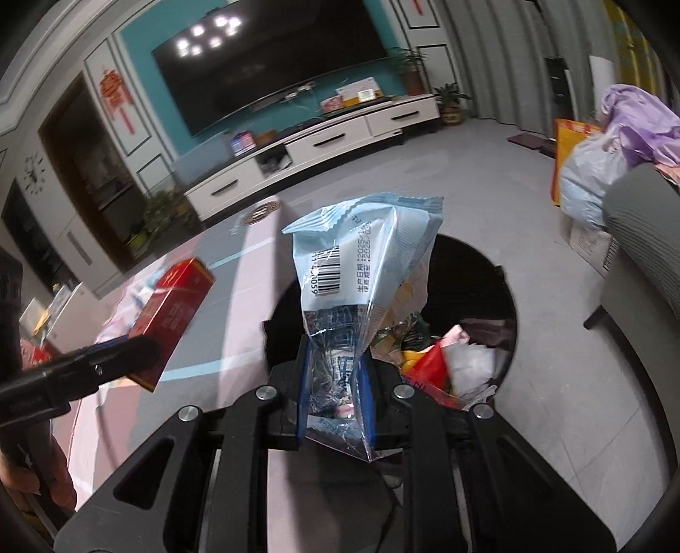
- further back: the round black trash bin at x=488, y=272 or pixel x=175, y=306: The round black trash bin at x=488, y=272
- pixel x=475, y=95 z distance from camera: 171 centimetres
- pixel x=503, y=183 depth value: 100 centimetres
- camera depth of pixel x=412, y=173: 137 centimetres
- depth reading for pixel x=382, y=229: 10 centimetres
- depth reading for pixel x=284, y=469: 15 centimetres
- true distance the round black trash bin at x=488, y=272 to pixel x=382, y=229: 16 centimetres
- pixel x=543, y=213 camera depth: 78 centimetres
